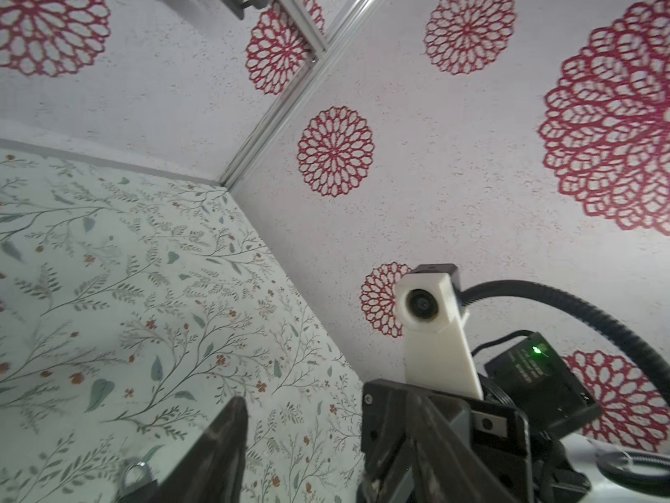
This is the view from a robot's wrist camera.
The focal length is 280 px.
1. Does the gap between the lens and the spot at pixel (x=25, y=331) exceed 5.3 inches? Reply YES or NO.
YES
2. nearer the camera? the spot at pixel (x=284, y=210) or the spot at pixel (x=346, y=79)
spot at pixel (x=346, y=79)
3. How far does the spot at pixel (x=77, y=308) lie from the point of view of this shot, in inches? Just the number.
12.7
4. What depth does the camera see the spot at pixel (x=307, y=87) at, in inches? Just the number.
27.1
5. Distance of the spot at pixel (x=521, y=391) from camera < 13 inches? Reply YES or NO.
YES
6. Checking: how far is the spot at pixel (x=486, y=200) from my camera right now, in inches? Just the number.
23.0
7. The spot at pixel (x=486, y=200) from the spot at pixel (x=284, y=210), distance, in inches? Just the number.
19.3
